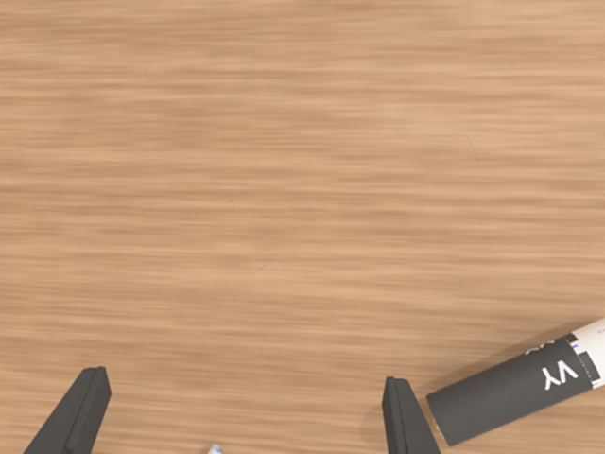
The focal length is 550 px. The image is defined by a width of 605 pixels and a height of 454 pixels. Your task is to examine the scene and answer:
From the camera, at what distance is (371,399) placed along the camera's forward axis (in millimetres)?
201

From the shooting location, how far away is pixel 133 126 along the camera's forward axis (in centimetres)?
19.8

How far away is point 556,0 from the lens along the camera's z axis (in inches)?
6.97

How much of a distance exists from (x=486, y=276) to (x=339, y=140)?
69 mm

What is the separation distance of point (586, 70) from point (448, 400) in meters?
0.116

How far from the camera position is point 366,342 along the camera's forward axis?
0.652ft

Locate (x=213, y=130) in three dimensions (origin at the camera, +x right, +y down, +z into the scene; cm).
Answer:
(-3.2, -3.4, 19.5)

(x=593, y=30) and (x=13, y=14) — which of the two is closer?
(x=593, y=30)

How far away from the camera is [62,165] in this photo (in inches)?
7.97

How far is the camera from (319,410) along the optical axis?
204mm

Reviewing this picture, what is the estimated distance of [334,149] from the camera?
0.626 feet

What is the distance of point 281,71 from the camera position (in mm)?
189

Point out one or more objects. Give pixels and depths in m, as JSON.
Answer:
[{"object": "battery", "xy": [532, 381], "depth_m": 0.176}]

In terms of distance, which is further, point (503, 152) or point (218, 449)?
point (218, 449)

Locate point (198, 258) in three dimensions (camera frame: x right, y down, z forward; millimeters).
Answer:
(-38, 12, 201)

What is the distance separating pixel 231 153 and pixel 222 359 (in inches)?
3.02

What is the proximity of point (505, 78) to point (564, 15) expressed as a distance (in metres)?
0.026
